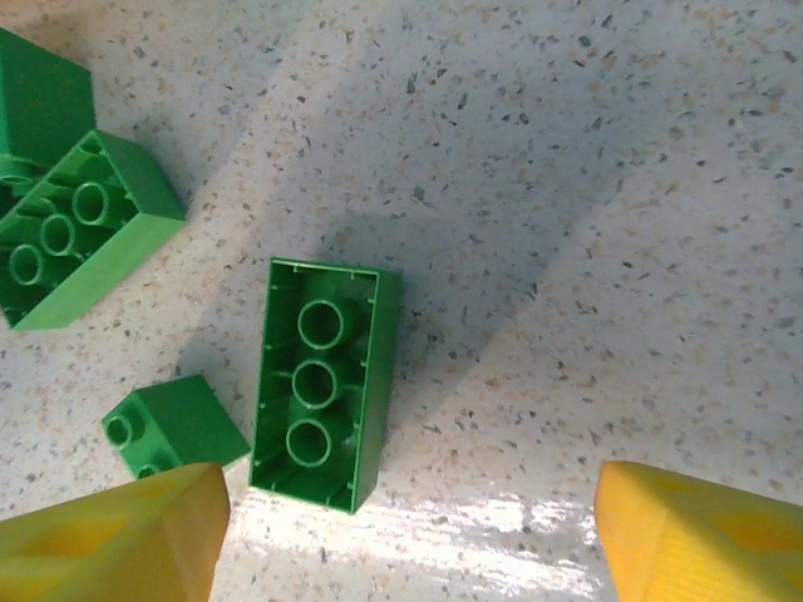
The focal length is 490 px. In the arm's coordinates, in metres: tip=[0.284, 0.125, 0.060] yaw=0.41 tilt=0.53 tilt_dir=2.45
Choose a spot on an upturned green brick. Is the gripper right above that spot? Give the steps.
Upturned green brick: at (320, 383)
Where the gripper would land: (454, 427)
Gap right in the image ≈ -0.034 m
Gap up in the image ≈ 0.014 m
Image right, in the arm's axes = (cos(yaw), sin(yaw)) = (cos(0.41), sin(0.41)) = (0.917, 0.399)
Image up, in the arm's axes = (-sin(yaw), cos(yaw)) = (-0.399, 0.917)
Move = gap right × image right + gap up × image up = -0.034 × (0.917, 0.399) + 0.014 × (-0.399, 0.917) = (-0.037, -0.001) m
Goal = tip + move = (0.284, 0.125) + (-0.037, -0.001) = (0.247, 0.124) m
Length of the move = √((-0.037)² + (-0.001)²) = 0.037 m
Lined up (within 0.02 m)? 0.037 ≥ 0.02, so no
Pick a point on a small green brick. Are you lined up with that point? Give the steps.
Small green brick: at (176, 424)
Where the gripper would land: (454, 427)
Gap right in the image ≈ -0.077 m
Gap up in the image ≈ 0.002 m
Image right, in the arm's axes = (cos(yaw), sin(yaw)) = (cos(0.41), sin(0.41)) = (0.917, 0.399)
Image up, in the arm's axes = (-sin(yaw), cos(yaw)) = (-0.399, 0.917)
Move = gap right × image right + gap up × image up = -0.077 × (0.917, 0.399) + 0.002 × (-0.399, 0.917) = (-0.071, -0.029) m
Goal = tip + move = (0.284, 0.125) + (-0.071, -0.029) = (0.213, 0.096) m
Length of the move = √((-0.071)² + (-0.029)²) = 0.077 m
Lined up (within 0.02 m)? 0.077 ≥ 0.02, so no
